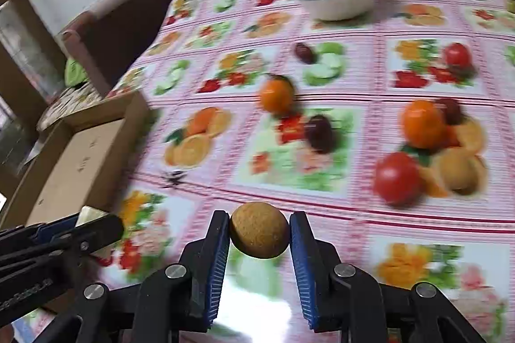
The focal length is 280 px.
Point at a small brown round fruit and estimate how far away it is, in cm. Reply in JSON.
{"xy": [259, 230], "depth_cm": 10.8}
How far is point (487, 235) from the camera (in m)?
0.124
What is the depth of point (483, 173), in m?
0.151
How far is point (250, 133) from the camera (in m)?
0.269
